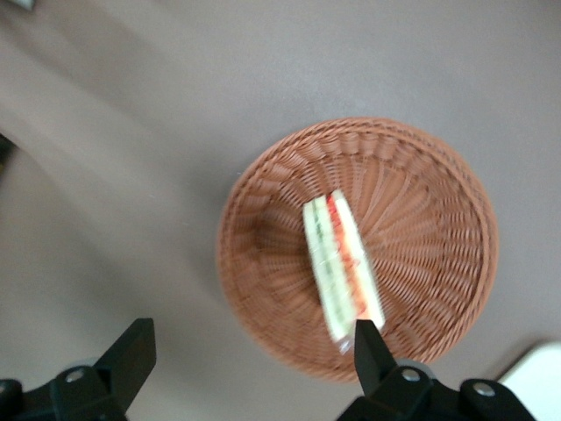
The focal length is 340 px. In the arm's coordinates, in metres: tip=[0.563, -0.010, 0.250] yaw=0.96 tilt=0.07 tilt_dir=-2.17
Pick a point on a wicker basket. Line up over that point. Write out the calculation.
Wicker basket: at (419, 203)
Going straight down, the gripper lands at: (285, 225)
Gap right in the picture ≈ 0.151 m
Gap up in the picture ≈ 0.025 m
Picture right, in the arm's axes = (cos(yaw), sin(yaw)) = (cos(0.96), sin(0.96)) = (0.574, 0.819)
Picture up, in the arm's axes = (-sin(yaw), cos(yaw)) = (-0.819, 0.574)
Move = gap right × picture right + gap up × picture up = 0.151 × (0.574, 0.819) + 0.025 × (-0.819, 0.574) = (0.066, 0.138) m
Goal = tip + move = (0.563, -0.010) + (0.066, 0.138) = (0.629, 0.128) m
Distance to move = √(0.066² + 0.138²) = 0.153 m
Lined up to begin with (within 0.02 m)? 0.153 ≥ 0.02, so no
